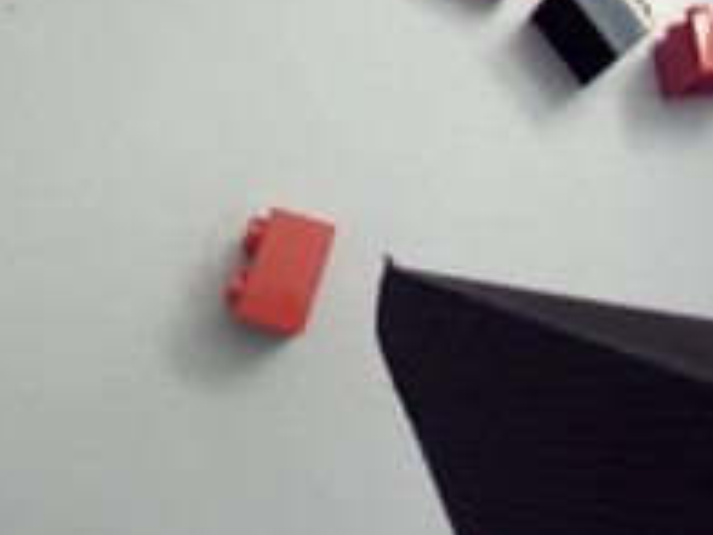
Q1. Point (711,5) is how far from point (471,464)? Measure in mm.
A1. 247 millimetres

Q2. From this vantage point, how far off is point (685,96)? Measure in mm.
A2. 275 millimetres

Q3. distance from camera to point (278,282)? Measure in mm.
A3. 223 millimetres

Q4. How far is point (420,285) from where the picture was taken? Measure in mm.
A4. 107 millimetres

